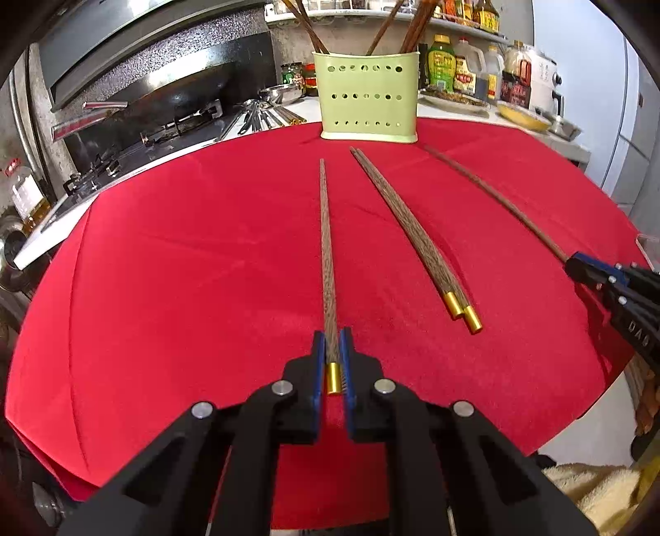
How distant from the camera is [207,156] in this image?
34.4cm

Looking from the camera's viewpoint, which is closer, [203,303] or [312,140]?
[203,303]

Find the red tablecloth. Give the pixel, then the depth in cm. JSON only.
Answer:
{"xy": [164, 268], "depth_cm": 18.3}

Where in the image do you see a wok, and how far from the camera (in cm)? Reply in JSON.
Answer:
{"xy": [164, 90], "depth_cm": 33.4}

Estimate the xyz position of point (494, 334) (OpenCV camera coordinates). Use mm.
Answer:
(98, 33, 124)

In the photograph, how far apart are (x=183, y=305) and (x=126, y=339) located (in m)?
0.057

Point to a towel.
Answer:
[594, 490]

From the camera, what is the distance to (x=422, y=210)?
0.659 feet

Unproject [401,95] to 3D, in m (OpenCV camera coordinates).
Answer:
(0.094, -0.237, 0.259)

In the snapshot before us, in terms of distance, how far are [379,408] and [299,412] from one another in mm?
24

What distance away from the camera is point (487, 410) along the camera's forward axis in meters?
0.098

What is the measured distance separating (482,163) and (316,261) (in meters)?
0.266

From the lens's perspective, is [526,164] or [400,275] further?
[526,164]

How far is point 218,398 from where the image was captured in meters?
0.115

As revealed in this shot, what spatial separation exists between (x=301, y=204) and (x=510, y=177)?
0.857 ft

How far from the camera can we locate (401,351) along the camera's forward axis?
12.6cm

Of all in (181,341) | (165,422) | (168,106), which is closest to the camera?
(165,422)

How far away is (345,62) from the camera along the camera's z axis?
236 millimetres

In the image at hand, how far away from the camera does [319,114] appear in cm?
45.5

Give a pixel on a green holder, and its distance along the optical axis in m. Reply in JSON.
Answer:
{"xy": [366, 96], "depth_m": 0.273}

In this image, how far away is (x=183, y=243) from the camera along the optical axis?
0.202 m
